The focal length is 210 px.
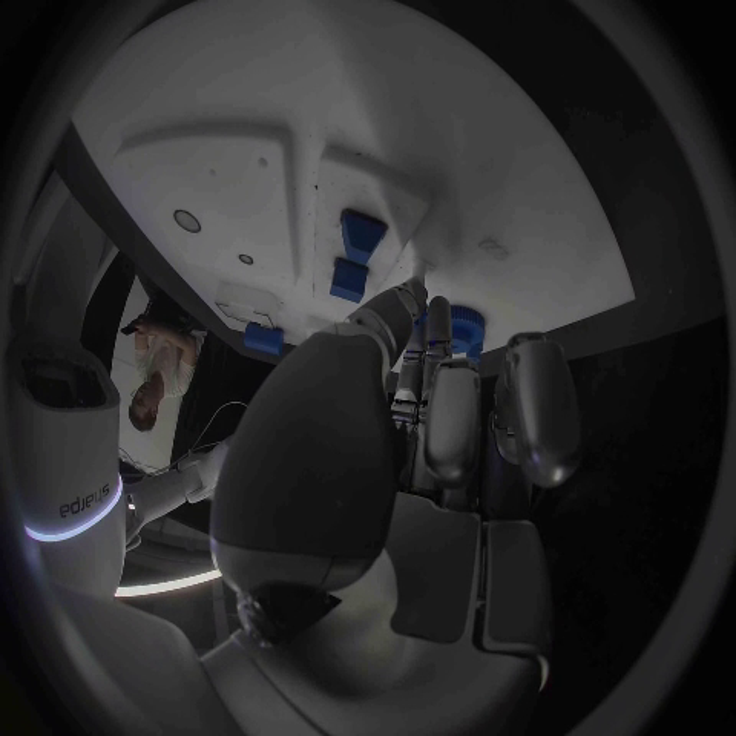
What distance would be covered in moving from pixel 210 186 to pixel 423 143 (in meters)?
0.110

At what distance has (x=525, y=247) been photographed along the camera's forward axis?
9.7 centimetres

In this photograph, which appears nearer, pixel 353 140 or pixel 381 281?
pixel 353 140

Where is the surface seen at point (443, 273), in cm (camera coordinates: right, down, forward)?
(5.2, -5.5, 14.1)

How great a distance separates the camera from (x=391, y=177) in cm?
7.9

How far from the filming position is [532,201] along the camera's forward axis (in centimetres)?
7.1

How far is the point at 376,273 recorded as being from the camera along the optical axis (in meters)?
0.144

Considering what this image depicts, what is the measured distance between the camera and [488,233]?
3.87 inches

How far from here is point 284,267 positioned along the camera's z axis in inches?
6.03

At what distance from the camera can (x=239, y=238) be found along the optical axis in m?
0.120

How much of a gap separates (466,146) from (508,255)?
6.7cm

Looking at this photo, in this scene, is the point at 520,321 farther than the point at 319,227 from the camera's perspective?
Yes

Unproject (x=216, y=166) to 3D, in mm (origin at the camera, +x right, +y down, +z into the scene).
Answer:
(-76, -80, 68)

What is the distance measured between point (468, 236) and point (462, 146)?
48 mm

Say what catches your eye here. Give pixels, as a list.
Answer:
- board (276, 138)

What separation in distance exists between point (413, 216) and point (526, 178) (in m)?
0.057

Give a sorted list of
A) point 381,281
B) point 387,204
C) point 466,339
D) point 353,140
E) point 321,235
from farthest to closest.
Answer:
point 466,339 → point 381,281 → point 321,235 → point 387,204 → point 353,140

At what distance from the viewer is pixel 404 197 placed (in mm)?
84
